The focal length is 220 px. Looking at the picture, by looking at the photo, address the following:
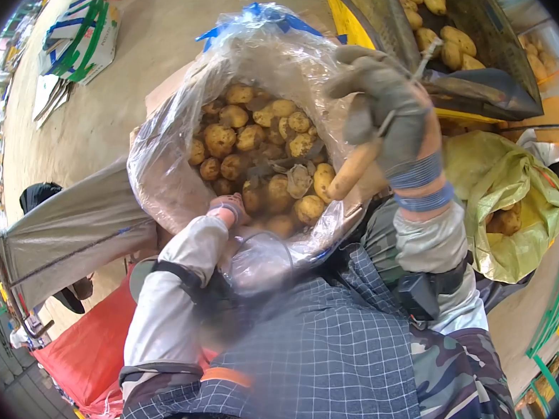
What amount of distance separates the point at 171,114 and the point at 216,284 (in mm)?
367

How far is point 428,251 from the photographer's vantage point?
0.181m

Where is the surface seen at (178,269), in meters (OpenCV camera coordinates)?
(-0.151, 0.089, 0.294)

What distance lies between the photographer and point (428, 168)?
5.62 inches

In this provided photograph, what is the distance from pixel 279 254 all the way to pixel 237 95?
0.452 metres

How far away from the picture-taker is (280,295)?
39.0cm

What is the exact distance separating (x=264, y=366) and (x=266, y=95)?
0.658m

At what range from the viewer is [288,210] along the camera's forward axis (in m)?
0.579

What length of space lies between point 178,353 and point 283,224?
405 mm

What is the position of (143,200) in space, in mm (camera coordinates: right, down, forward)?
(-292, -20, 405)

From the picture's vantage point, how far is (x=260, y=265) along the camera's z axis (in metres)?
0.397

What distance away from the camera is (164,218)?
0.415 meters

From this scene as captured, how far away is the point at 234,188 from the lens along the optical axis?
61.8 centimetres

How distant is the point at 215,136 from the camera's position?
57.3 centimetres

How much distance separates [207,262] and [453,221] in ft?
1.128

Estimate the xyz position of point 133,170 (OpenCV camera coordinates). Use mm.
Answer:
(-323, -87, 400)

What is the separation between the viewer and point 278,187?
577 mm
